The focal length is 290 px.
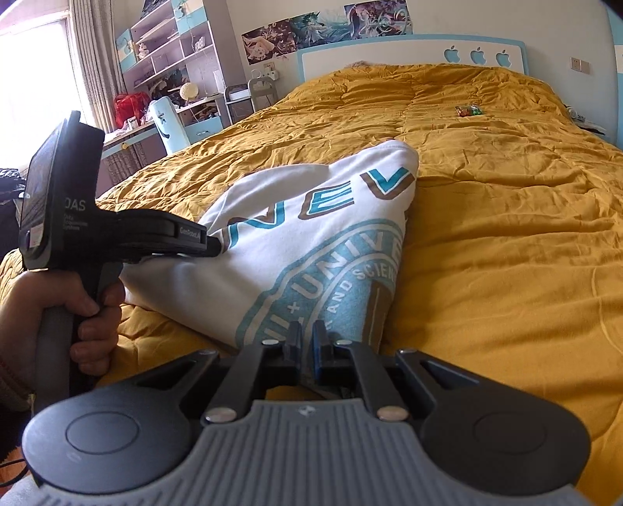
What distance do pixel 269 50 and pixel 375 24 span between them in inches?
32.04

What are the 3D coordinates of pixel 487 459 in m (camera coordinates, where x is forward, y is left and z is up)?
(0.037, -0.034, -0.037)

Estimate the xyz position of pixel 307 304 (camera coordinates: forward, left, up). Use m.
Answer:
(0.167, 0.000, -0.025)

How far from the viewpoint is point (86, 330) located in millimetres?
133

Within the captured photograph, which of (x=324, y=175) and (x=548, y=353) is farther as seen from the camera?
(x=324, y=175)

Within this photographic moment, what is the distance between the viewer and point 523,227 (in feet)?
0.690

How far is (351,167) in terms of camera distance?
33.6 centimetres

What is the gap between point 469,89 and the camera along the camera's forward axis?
1.125 m

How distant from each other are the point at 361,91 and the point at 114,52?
2.428 meters

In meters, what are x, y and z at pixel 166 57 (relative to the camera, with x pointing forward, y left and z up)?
(1.891, 1.262, 1.823)

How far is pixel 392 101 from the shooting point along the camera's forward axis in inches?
48.99

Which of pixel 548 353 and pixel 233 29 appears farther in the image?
pixel 233 29

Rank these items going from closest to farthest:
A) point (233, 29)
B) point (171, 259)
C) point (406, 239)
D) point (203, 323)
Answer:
point (203, 323) → point (171, 259) → point (406, 239) → point (233, 29)

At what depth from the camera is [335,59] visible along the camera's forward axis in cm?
162.0

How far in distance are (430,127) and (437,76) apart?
97.9 centimetres

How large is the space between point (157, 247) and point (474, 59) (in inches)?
78.69

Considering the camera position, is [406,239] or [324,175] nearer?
[406,239]

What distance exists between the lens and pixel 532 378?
10.2 centimetres

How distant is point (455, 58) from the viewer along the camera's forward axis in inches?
51.58

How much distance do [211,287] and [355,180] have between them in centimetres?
18.5

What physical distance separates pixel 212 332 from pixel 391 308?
0.110 meters

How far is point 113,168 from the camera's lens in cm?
213.1

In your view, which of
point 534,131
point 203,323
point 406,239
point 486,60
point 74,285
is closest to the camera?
point 74,285
